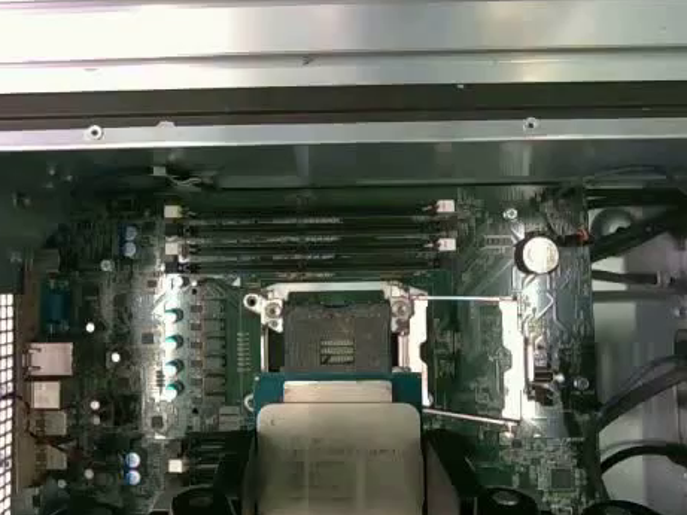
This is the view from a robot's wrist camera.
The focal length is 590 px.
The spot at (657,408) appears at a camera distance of 0.35 m.
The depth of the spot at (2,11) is 0.35 m.
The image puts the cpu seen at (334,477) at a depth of 0.16 m.
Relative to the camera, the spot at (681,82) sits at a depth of 0.19 m.
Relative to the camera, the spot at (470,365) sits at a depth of 0.33 m.
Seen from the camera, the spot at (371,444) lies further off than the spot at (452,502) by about 0.03 m.
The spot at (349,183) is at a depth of 0.33 m.
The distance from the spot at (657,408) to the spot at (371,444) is 0.26 m.
